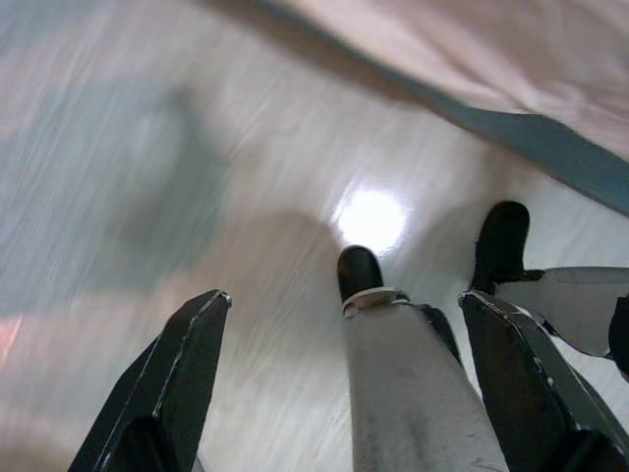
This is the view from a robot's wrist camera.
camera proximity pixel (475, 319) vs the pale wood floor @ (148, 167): Pixel (475, 319).
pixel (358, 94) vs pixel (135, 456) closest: Pixel (135, 456).
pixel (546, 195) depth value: 23.9 inches.
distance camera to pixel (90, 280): 24.7 inches.
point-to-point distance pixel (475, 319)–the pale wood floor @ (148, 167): 23.4 inches.
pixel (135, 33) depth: 23.0 inches.
